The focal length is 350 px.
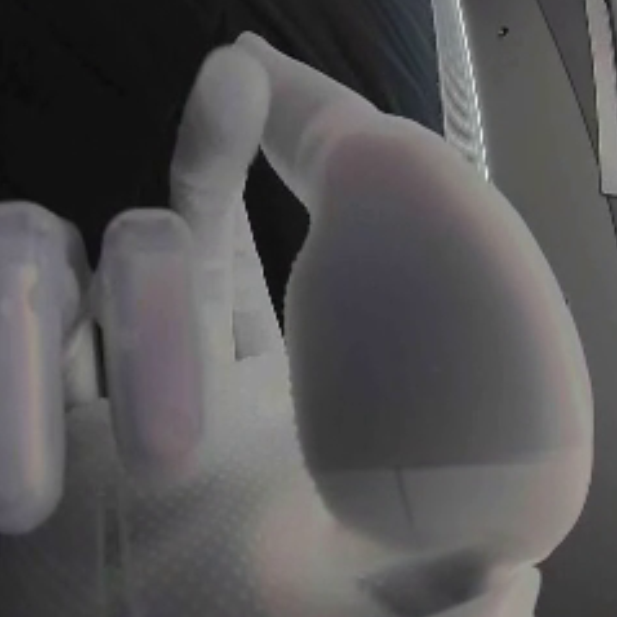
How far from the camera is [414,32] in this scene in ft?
5.195

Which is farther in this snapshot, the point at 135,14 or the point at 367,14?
the point at 367,14

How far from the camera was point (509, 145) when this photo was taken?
146.3cm

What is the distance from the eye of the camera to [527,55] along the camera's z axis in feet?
4.748

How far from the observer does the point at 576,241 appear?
3.935 feet

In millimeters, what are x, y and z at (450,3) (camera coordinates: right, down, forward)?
(1015, -1597, 1856)

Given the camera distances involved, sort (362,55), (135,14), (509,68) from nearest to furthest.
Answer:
(135,14), (362,55), (509,68)

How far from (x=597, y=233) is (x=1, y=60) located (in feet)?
6.157

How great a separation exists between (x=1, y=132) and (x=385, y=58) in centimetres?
139.7

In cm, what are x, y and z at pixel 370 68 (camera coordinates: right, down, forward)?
(25.1, -73.0, 119.0)

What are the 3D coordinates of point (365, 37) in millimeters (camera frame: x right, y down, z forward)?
(239, -846, 1183)

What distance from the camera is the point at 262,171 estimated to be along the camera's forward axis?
2.584 feet

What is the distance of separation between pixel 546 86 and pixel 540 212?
57.0 cm

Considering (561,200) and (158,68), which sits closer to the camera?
(158,68)

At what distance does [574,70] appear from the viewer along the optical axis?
4.124 ft

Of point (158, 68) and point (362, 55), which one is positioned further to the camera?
point (362, 55)

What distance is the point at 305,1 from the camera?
93.2cm

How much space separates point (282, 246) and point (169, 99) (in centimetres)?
38.8

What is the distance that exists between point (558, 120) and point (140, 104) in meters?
1.737

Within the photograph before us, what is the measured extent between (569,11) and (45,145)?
2315 millimetres

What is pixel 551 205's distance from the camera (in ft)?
4.236

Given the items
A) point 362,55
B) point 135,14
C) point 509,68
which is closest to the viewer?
point 135,14

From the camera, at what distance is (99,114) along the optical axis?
0.514m
